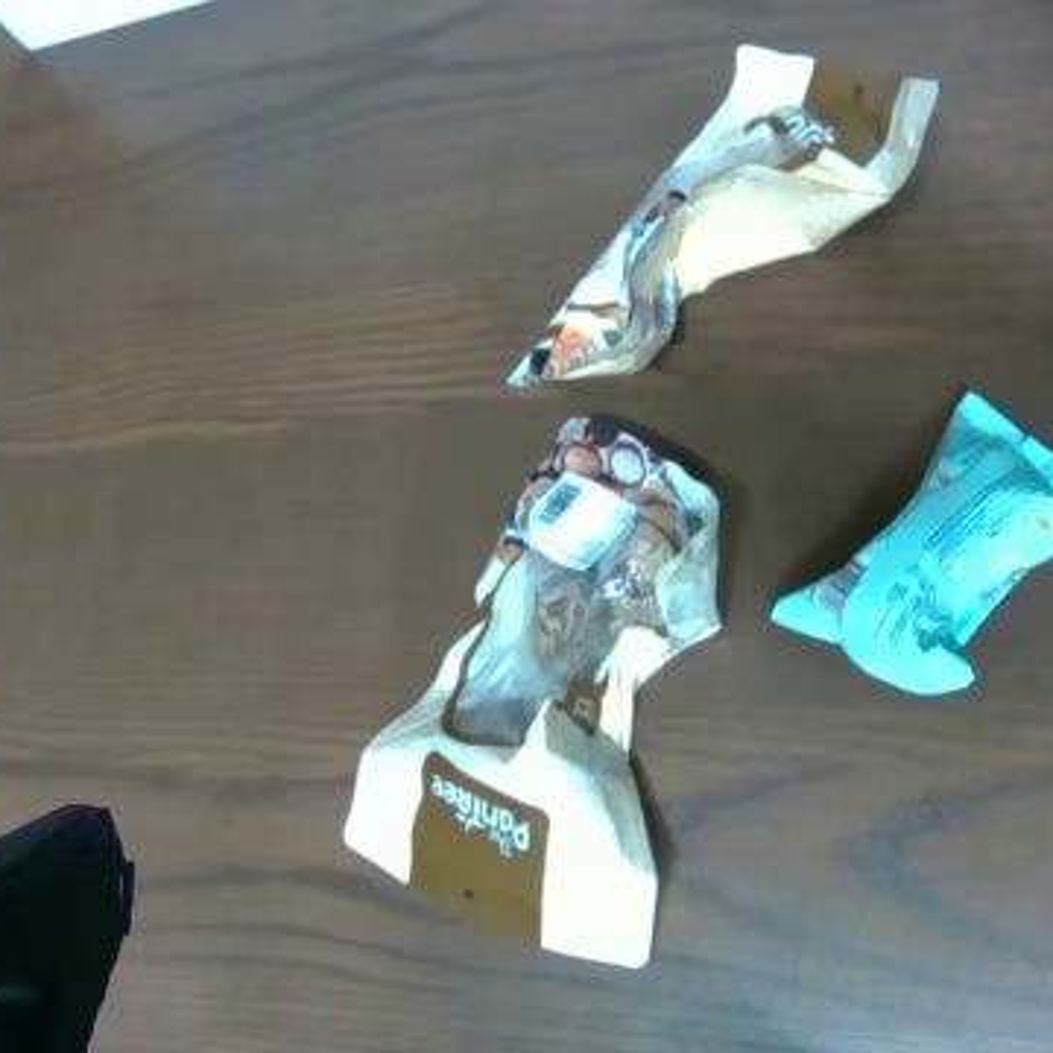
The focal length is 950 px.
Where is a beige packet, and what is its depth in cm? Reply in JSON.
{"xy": [498, 817], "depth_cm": 37.8}
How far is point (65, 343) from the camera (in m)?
0.60
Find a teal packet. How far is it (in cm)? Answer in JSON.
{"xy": [1007, 510], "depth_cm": 35.4}
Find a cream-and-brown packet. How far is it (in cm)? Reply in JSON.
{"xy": [797, 159], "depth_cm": 41.4}
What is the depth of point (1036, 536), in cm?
35.8
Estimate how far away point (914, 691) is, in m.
0.36
